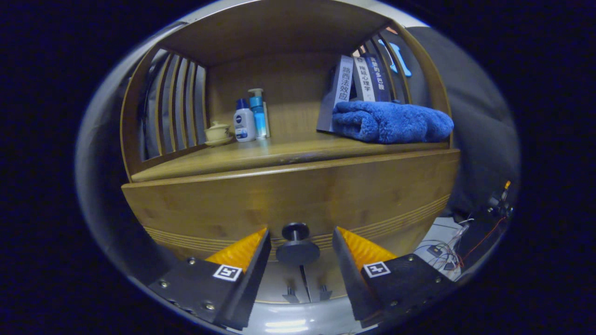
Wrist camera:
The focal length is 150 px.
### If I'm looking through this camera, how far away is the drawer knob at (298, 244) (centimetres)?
roughly 11.1 cm

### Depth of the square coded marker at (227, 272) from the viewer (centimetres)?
roughly 5.9 cm

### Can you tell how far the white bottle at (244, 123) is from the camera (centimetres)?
roughly 35.4 cm

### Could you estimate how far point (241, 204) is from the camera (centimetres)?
roughly 13.1 cm

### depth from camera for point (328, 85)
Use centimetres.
roughly 36.5 cm

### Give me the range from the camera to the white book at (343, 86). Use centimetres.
roughly 28.6 cm

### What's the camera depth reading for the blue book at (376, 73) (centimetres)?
roughly 26.4 cm

